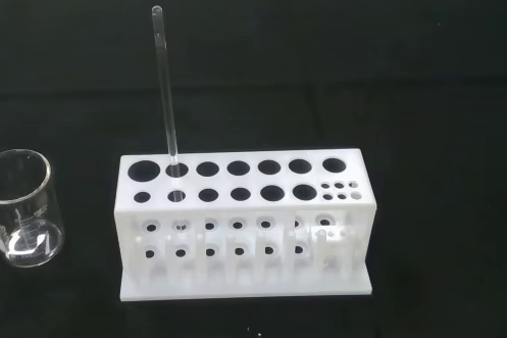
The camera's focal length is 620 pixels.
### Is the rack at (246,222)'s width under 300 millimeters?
yes

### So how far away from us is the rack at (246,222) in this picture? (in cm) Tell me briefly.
The rack at (246,222) appears at a camera distance of 55.4 centimeters.

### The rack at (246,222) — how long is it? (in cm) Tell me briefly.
Lengthwise, the rack at (246,222) comes in at around 22.6 centimeters.

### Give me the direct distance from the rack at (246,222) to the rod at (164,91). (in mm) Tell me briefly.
From the rack at (246,222) to the rod at (164,91) it is 137 millimeters.

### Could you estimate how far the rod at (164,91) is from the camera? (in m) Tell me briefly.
The rod at (164,91) lies at roughly 0.537 meters from the camera.

